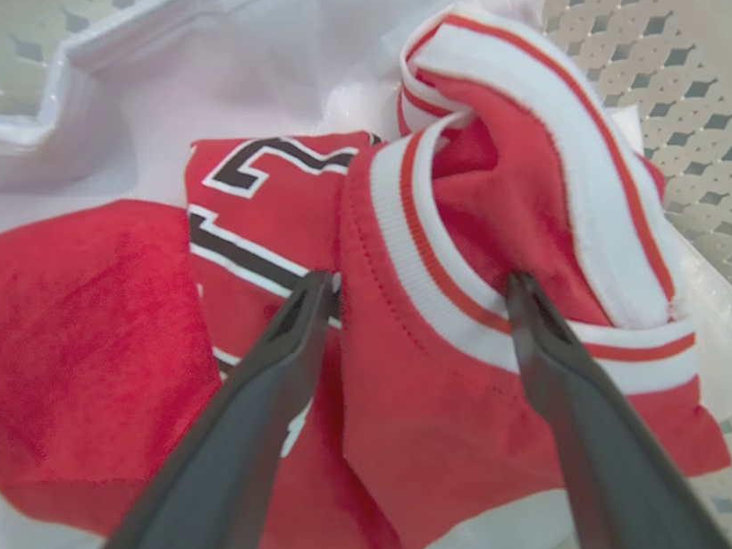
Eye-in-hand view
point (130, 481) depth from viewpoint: 111 mm.
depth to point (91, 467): 111 mm.
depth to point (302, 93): 155 mm.
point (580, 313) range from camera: 99 mm.
